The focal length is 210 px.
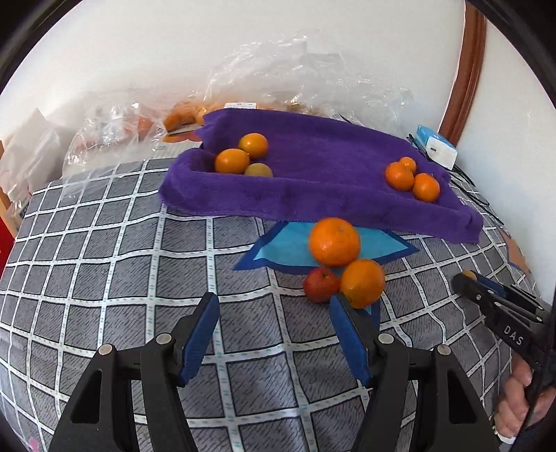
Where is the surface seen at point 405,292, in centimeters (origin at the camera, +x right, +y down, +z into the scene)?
(10.7, 4.1, 14.7)

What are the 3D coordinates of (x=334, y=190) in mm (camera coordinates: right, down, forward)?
(48, -41, 164)

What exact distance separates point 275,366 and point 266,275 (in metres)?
0.061

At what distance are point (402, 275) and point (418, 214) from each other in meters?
0.068

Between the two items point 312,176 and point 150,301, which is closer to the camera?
point 150,301

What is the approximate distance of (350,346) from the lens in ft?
0.259

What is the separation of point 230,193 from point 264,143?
9.7 cm

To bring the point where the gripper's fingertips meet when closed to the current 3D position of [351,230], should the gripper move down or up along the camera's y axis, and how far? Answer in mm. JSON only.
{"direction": "up", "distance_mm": 43}

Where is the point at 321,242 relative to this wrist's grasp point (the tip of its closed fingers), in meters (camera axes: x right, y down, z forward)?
(0.032, -0.034, 0.014)

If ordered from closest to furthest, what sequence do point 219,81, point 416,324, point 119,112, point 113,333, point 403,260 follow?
point 113,333 < point 416,324 < point 403,260 < point 119,112 < point 219,81

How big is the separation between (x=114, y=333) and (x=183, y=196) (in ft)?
0.401

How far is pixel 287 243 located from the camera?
0.549 ft

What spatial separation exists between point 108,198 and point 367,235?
0.875ft

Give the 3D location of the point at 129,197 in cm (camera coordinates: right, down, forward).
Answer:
(-14.9, -4.5, 17.9)

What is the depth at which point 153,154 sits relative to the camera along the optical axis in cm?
22.3

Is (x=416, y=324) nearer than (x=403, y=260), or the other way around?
(x=416, y=324)

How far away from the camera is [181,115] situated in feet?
1.017

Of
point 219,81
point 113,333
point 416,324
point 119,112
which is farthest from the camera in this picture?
point 219,81

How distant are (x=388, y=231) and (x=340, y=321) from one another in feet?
0.447

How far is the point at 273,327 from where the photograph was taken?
0.121 meters

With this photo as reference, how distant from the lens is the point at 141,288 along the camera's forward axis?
123 mm

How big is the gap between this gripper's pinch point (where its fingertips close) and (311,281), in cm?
2.6

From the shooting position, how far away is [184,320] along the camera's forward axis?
83mm

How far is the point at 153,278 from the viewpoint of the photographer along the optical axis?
0.424ft

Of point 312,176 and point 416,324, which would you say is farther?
point 312,176

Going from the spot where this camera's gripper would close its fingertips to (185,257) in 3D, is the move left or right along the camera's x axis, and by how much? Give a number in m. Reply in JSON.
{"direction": "left", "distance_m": 0.066}

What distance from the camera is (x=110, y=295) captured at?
0.116m
